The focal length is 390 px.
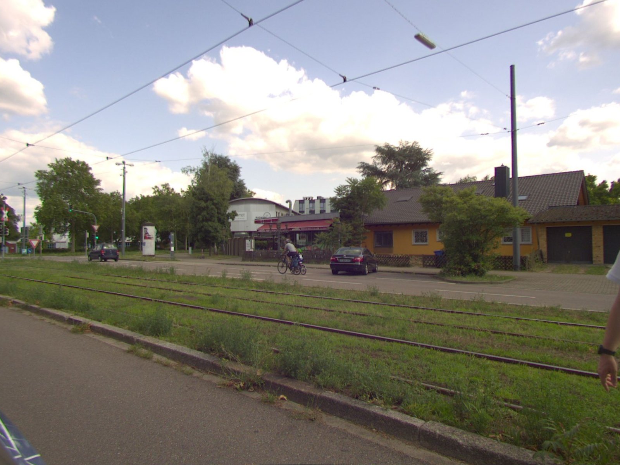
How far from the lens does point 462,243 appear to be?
62.2ft

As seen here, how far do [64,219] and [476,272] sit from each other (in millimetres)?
75525

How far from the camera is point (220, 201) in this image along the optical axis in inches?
1733

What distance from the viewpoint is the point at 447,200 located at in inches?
704

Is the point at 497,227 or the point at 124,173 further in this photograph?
the point at 124,173

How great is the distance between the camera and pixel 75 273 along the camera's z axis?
20.6 meters

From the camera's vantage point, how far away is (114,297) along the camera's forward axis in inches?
429

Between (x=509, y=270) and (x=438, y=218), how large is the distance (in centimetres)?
573

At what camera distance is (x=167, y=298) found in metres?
10.4

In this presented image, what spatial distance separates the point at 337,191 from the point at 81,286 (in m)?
22.8

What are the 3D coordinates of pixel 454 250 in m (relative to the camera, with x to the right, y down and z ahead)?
(7.06, 0.84, 18.91)

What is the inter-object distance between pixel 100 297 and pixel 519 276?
18146mm

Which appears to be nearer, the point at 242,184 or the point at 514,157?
the point at 514,157

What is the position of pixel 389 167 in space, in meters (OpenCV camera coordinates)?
(12.76, -9.99, 61.67)

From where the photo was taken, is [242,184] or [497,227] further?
[242,184]

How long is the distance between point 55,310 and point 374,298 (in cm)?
729

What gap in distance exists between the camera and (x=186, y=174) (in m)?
49.4

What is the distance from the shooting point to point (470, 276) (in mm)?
17486

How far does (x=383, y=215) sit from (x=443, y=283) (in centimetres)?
2049

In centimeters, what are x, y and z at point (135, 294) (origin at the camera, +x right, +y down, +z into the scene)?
(-518, 180, 1144)

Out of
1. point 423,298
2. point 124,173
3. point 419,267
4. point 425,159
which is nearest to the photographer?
point 423,298

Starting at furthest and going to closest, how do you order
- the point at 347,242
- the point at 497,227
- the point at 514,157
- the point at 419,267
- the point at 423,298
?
the point at 347,242
the point at 419,267
the point at 514,157
the point at 497,227
the point at 423,298

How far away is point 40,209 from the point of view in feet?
226
